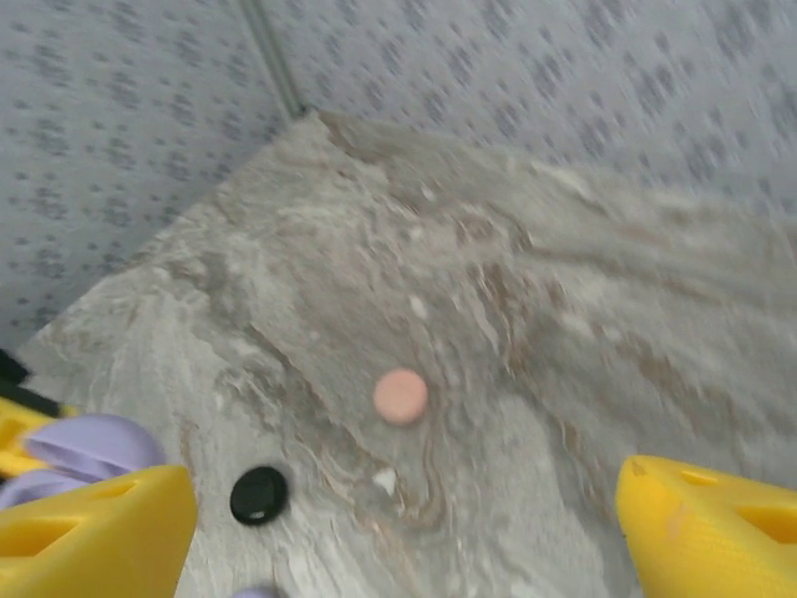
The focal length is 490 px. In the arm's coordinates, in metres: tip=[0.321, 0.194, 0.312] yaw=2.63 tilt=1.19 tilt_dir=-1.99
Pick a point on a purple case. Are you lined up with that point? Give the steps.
Purple case: at (95, 447)
Going straight down, the gripper lands: below the picture
Error right in the picture: about -0.103 m
Error up in the picture: about 0.030 m
Picture right, in the arm's axes = (cos(yaw), sin(yaw)) = (cos(2.63), sin(2.63)) = (-0.872, 0.490)
Picture up, in the arm's axes = (-sin(yaw), cos(yaw)) = (-0.490, -0.872)
Move = error right * picture right + error up * picture up = -0.103 * (-0.872, 0.490) + 0.030 * (-0.490, -0.872) = (0.075, -0.077) m
New position = tip + move = (0.321, 0.194) + (0.075, -0.077) = (0.396, 0.117) m
Length of the move = sqrt(0.075^2 + (-0.077)^2) = 0.107 m
Lined up (within 0.02 m)? 0.107 >= 0.02, so no
